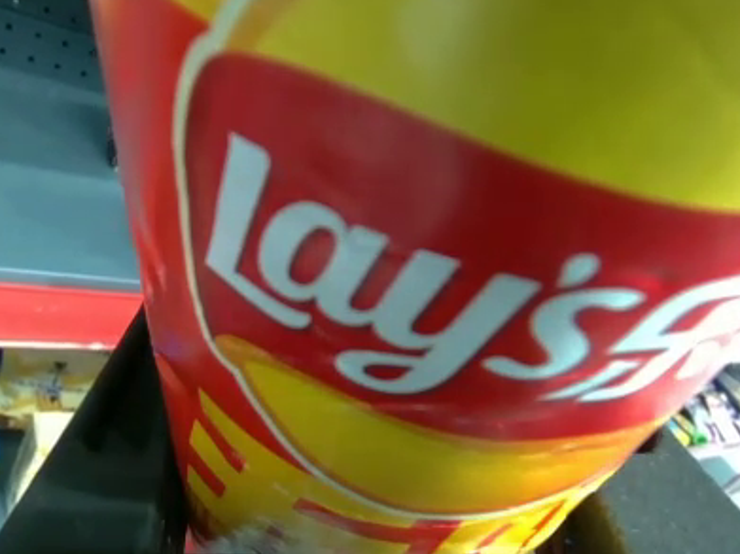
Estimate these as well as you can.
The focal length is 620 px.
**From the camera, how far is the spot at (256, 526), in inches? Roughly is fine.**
3 inches

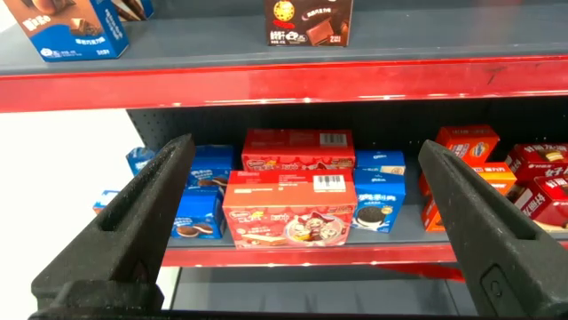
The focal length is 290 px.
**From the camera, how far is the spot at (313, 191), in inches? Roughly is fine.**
20 inches

